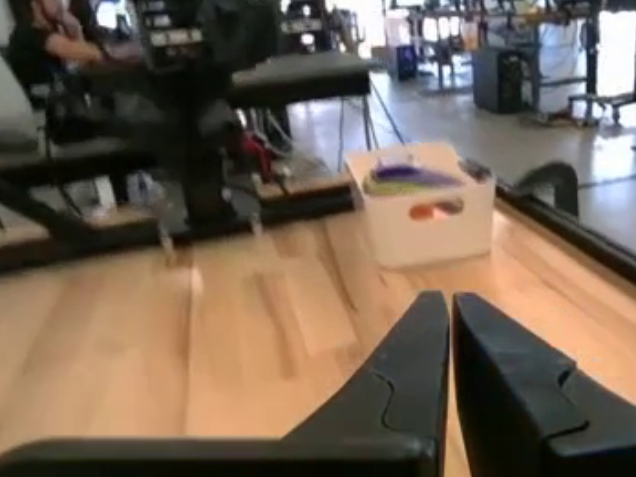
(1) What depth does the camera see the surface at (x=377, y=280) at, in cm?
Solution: Roughly 58.7 cm.
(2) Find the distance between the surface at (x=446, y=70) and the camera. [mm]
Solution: Estimated at 5682 mm.
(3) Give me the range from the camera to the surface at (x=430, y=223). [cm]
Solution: Around 58.9 cm.
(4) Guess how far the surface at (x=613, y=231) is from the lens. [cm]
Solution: The camera is 256.9 cm from the surface at (x=613, y=231).
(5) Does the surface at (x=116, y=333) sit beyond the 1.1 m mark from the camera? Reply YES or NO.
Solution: NO
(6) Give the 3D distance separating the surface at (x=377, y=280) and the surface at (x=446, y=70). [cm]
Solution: Around 551.3 cm.
